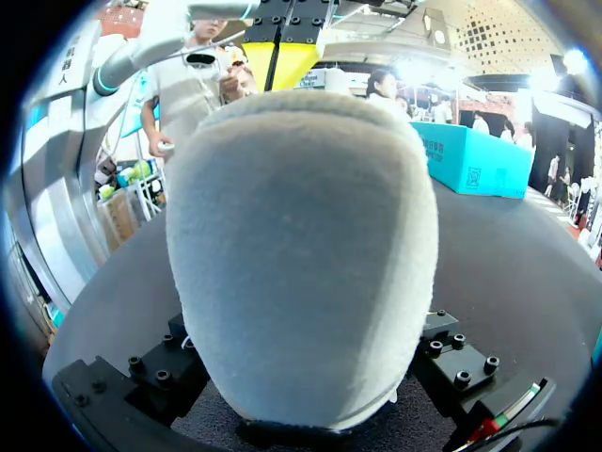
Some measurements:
please estimate depth for the point at (483, 197)
No need to be exact. I'd estimate 0.31 metres.
Given the point at (262, 394) and the point at (473, 281), return the one closer to the camera. The point at (262, 394), I think.
Out of the point at (389, 363) and the point at (461, 222), which one is the farther away? The point at (461, 222) sits farther back.
The point at (303, 331) is how far from the camera? No need to be exact. 0.04 metres from the camera.
